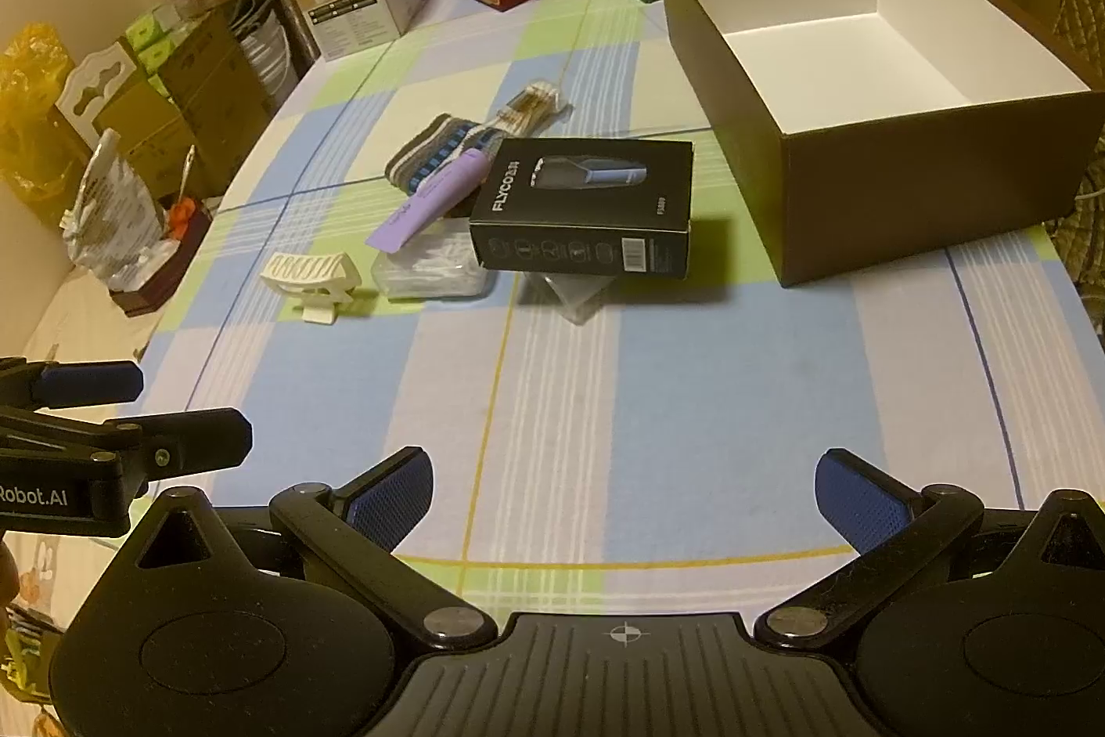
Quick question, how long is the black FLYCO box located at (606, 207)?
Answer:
125 mm
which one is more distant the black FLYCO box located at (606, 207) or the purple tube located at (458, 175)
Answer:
The purple tube
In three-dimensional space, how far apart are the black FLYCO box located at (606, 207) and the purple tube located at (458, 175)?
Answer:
157 mm
